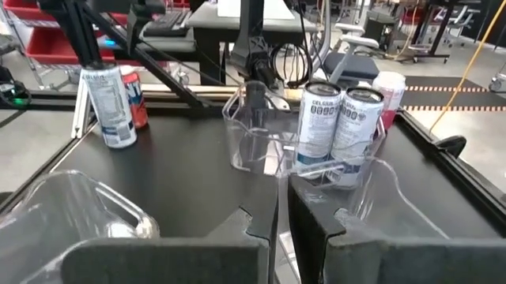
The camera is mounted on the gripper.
[INFO] fingertips → the white soda can at pixel (320, 99): 22.9 centimeters.
